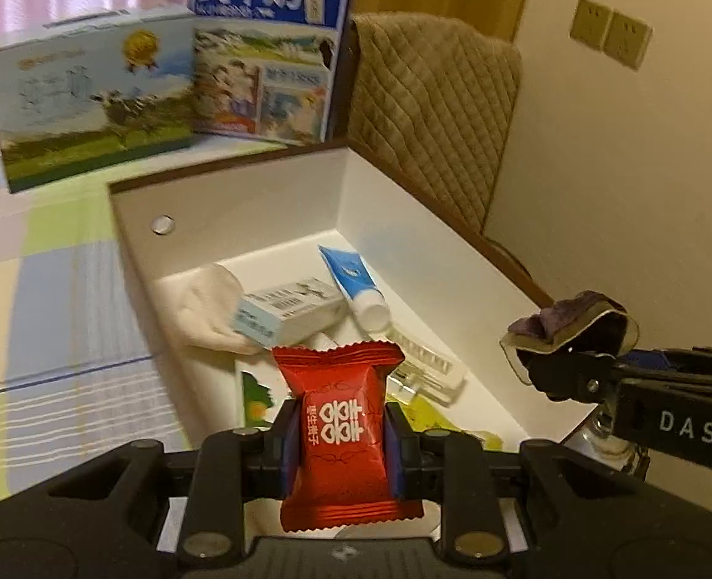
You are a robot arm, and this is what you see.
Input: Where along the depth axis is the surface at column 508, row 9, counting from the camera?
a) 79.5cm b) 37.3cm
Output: a) 79.5cm
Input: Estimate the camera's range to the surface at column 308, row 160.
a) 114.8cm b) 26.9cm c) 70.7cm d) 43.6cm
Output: d) 43.6cm
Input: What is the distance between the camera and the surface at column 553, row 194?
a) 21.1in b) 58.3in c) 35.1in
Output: c) 35.1in
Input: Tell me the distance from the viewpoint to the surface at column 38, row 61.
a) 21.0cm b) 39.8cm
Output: b) 39.8cm
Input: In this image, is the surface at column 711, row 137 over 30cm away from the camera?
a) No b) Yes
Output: b) Yes
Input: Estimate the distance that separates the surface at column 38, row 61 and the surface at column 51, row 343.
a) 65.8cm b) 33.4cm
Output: b) 33.4cm
